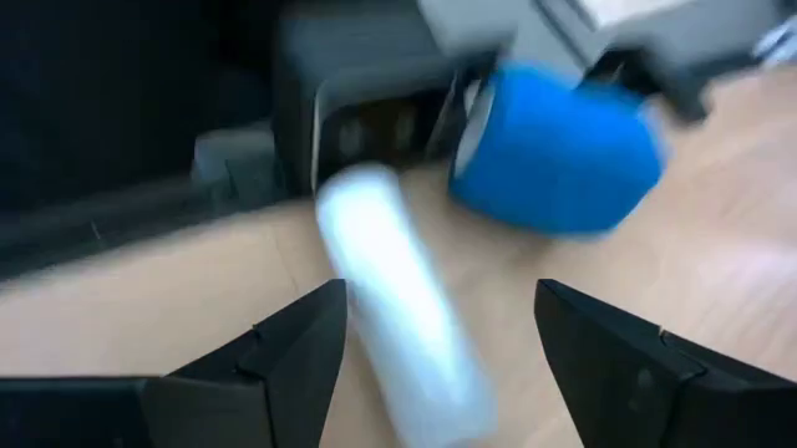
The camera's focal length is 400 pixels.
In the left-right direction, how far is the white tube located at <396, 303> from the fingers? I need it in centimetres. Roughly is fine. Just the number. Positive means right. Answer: -1
